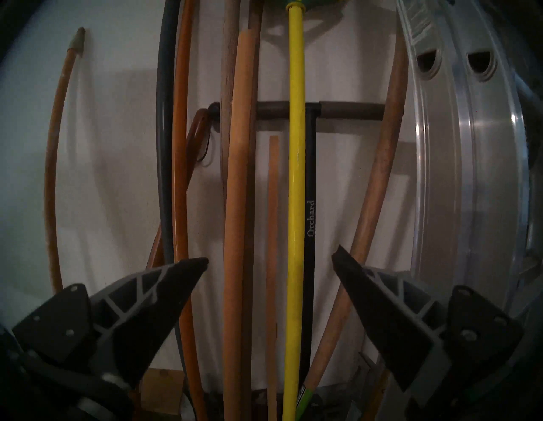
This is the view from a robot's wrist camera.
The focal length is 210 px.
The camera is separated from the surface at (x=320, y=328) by 55 cm.
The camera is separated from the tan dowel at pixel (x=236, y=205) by 32 cm.
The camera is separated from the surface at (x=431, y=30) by 19 cm.
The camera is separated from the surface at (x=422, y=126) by 24 cm.
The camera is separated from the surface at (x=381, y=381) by 36 cm.
